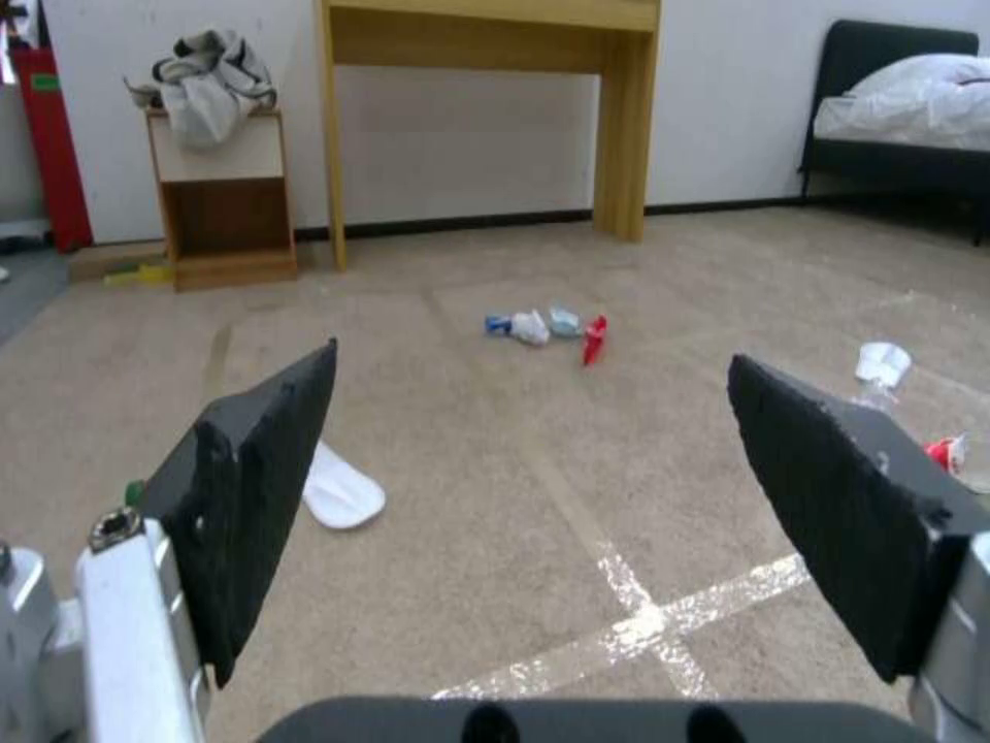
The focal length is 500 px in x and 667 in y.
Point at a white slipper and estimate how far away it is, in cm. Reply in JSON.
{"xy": [341, 496], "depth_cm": 82.2}
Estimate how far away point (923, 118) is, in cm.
255.2
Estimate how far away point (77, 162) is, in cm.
187.9
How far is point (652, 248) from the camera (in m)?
2.250
